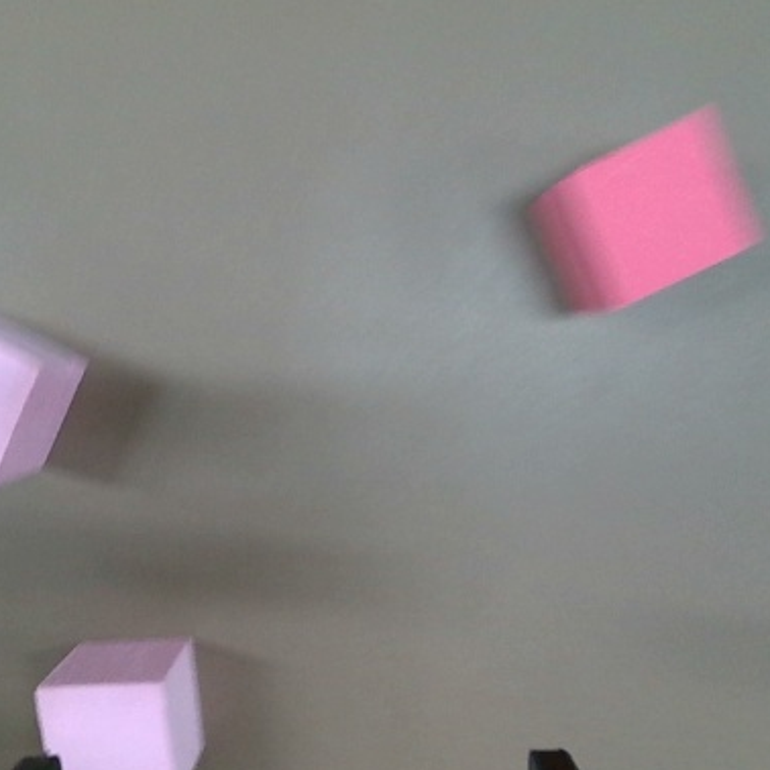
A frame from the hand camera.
If the wrist camera were rolled a half turn about its viewing axis before the shot, which side of the red cube at [644, 208] would the straight-set pink block at [121, 722] appear on, right or left?
right
To keep a tool well away from the straight-set pink block at [121, 722], on which side of the red cube at [644, 208] should it wait, left or right in the image?
right
Scanning this photo from top to bottom, which do you reach first, the red cube at [644, 208] or the straight-set pink block at [121, 722]?
the red cube
